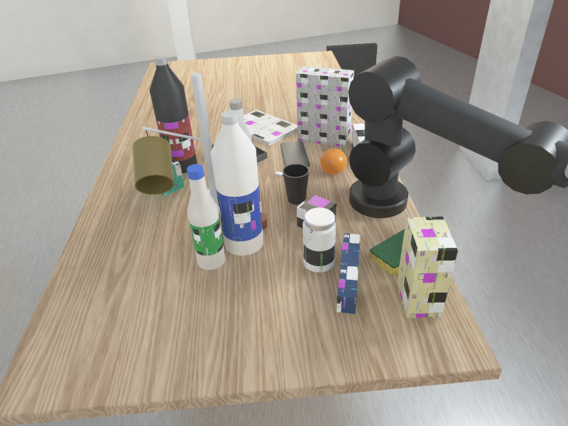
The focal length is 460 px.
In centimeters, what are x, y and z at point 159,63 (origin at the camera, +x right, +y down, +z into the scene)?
(-30.7, -36.9, 113.4)

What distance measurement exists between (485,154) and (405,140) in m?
0.18

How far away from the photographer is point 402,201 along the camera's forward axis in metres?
1.08

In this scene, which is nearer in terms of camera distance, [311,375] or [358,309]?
[311,375]

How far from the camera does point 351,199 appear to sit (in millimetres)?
1114

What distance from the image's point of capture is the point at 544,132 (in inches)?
34.76

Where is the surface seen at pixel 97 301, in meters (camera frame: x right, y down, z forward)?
(-0.368, 0.175, 0.908)

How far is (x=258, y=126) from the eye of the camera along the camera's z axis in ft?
4.87

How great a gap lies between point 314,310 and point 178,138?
62.6 centimetres

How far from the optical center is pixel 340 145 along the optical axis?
4.515 ft

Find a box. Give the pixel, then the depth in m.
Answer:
(348, 274), 0.881 m

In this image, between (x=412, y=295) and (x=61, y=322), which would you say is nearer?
(x=412, y=295)

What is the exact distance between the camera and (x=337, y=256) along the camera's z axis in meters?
0.99

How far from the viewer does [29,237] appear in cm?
215.4

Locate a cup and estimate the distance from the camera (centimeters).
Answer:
[296, 183], 110.1 centimeters

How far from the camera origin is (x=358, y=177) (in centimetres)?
106.5

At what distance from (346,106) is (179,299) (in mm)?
721

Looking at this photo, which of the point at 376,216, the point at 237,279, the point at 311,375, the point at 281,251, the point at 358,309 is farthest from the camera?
the point at 376,216

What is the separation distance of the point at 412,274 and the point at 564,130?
1.438 feet

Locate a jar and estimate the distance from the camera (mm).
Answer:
(319, 240), 890 mm

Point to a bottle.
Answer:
(237, 187)
